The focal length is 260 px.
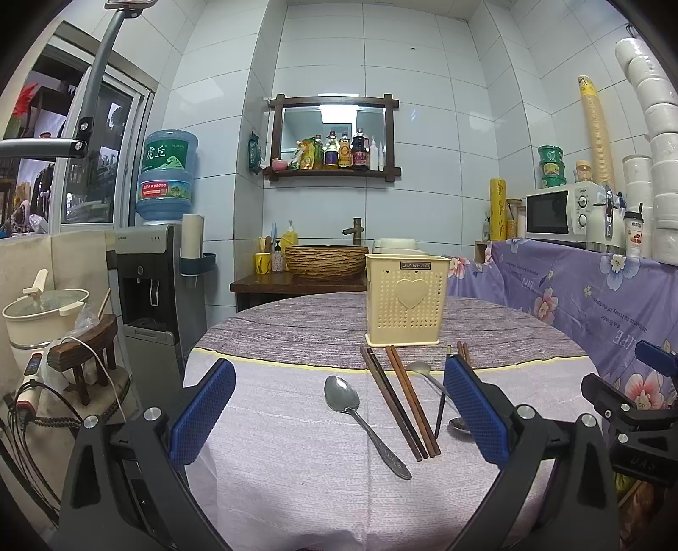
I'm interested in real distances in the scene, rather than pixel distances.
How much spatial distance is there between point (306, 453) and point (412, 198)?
145.6 centimetres

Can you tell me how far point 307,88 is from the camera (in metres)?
1.300

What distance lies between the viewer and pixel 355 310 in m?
0.659

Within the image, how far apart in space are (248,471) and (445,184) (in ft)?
5.293

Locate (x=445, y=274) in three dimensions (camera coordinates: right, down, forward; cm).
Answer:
(18.0, -1.7, 41.7)

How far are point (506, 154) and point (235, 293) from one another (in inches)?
69.03

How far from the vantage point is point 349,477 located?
17.0 centimetres

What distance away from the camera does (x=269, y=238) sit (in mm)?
1403

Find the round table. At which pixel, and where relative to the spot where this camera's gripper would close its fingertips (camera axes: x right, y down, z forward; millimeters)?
(297, 475), offset (-35, 123, 40)

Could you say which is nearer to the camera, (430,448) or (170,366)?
(430,448)

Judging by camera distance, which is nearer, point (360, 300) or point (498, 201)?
point (360, 300)

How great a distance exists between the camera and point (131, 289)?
2.729 feet

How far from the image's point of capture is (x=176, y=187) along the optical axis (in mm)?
841

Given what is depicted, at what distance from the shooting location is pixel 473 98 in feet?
4.166

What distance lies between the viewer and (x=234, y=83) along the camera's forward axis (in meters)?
0.922

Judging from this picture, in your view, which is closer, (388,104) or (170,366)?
(170,366)

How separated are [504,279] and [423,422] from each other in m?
1.144

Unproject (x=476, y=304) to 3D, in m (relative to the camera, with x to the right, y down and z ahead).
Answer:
(0.398, 0.059, 0.681)
